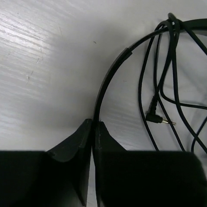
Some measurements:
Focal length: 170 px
In the direction the gripper is pointing, how far off is the headband at pixel (111, 71)? Use cm.
2.4 cm.
Would the tool's pointing direction hit within 2 cm of the headband at pixel (111, 71)?
No.
Relative to the gripper, is the plug at pixel (155, 117) on the left?
No.
By how much should the gripper move forward to bring its tips level with the plug at pixel (155, 117)? Use cm.
0.7 cm.
